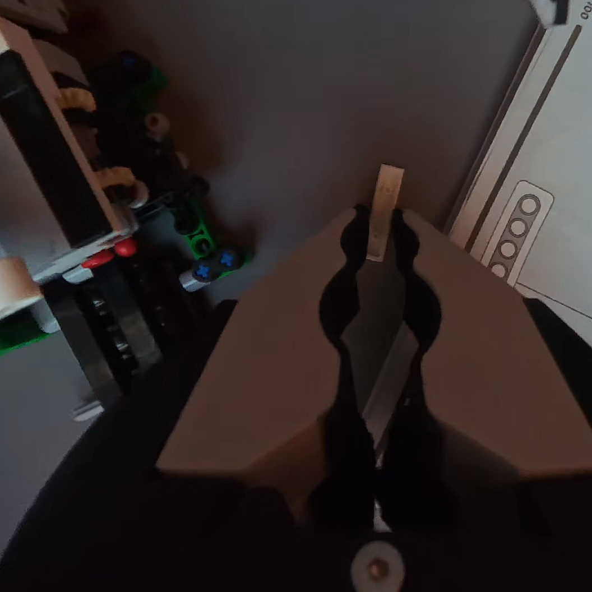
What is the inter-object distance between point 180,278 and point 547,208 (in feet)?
0.40

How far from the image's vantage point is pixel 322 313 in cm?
9.3

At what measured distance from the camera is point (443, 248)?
0.348 ft

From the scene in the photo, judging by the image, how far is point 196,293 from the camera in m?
0.17

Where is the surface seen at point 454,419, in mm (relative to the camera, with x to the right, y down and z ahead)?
(25, 19, 69)

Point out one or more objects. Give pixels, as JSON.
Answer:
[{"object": "thin pale strip", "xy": [386, 211]}]

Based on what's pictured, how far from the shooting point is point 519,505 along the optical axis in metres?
0.06

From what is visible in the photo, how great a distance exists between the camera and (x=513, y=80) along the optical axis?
0.13m

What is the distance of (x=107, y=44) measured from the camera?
6.22 inches

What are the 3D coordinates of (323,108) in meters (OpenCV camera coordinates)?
(0.011, -0.063, 0.148)

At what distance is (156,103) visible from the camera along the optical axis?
158mm

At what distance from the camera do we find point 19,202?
10.5cm
